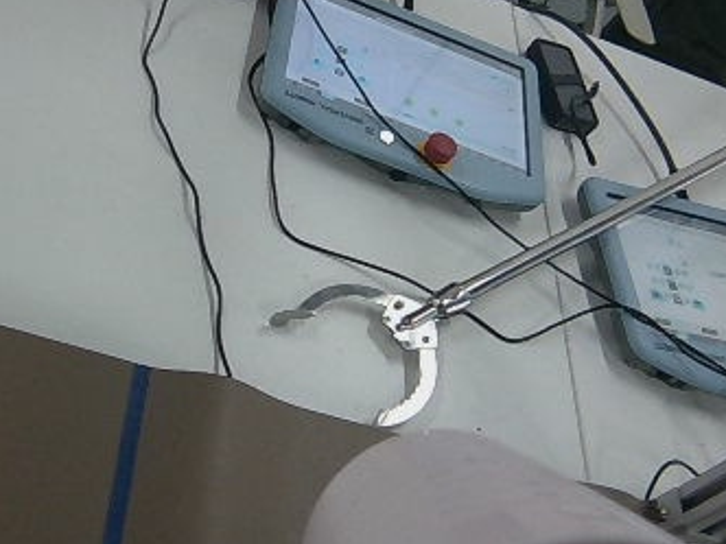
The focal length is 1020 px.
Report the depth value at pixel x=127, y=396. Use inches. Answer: 22.8
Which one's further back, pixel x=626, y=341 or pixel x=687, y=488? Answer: pixel x=626, y=341
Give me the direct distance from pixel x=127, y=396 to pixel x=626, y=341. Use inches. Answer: 20.5
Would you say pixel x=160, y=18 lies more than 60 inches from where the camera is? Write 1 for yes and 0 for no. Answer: 0
